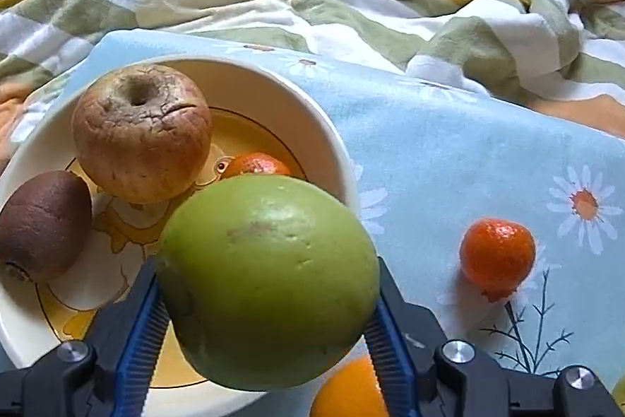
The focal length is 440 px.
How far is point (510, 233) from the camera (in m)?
0.169
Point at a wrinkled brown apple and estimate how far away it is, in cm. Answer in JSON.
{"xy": [141, 132], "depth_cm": 18.6}
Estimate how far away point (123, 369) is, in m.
0.070
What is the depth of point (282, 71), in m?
0.281
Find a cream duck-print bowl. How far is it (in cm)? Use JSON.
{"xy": [317, 115], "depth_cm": 21.2}
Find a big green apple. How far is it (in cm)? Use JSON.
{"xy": [267, 283], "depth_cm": 8.0}
